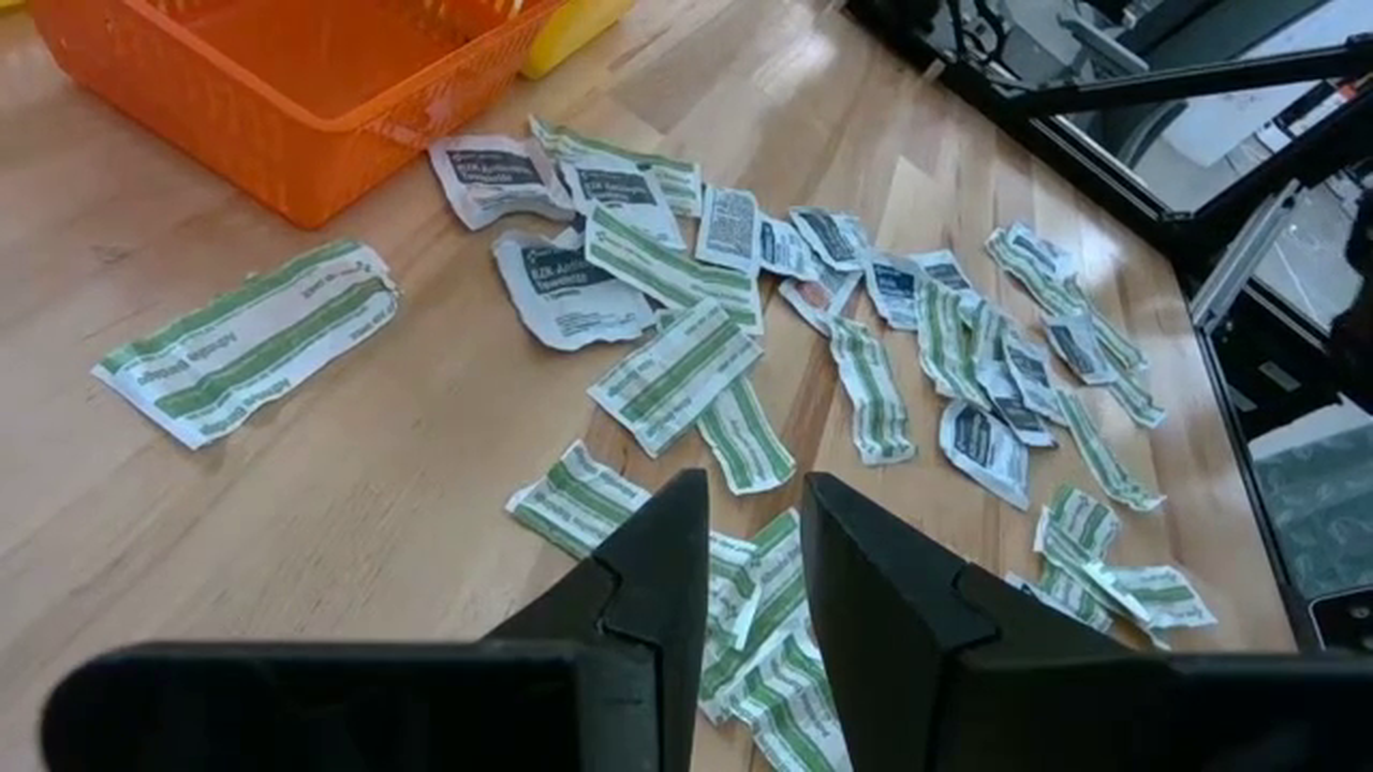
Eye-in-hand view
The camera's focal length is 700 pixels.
Please state where the green-striped adhesive bandage packet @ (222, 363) is relative to the camera as three numbers (x, y, z) in inches, using axes x right, y down, z forward. Answer: (-5.3, -0.3, 7.7)
